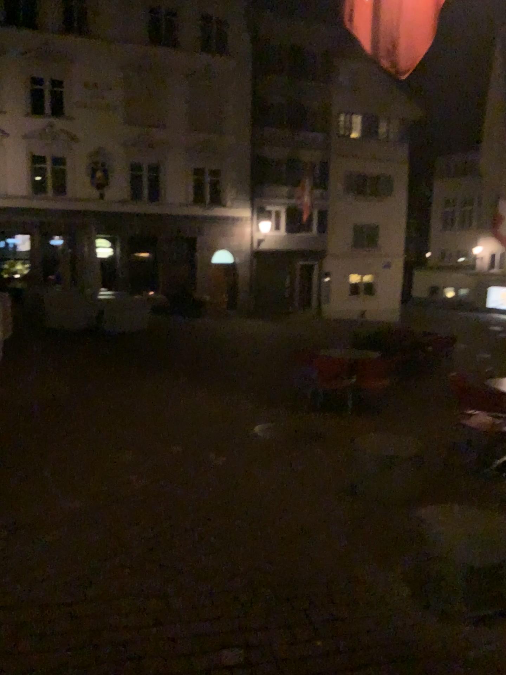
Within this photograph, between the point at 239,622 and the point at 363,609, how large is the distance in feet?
2.02

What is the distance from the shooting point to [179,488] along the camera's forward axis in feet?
13.5

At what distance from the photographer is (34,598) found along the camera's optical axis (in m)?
2.63

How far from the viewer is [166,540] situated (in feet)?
10.7

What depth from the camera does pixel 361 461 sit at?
194 inches

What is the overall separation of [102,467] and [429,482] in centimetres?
252

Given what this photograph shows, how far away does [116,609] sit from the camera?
2598 mm

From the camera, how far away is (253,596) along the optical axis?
278 cm

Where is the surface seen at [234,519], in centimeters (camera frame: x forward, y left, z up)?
(364, 11, -122)

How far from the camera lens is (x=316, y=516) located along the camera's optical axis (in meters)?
3.78

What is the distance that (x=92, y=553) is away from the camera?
10.0 feet

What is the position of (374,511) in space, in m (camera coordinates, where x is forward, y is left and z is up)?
(3.86, -0.84, -1.24)

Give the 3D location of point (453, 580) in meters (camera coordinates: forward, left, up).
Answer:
(2.70, -0.96, -1.19)

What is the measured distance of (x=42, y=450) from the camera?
463 cm
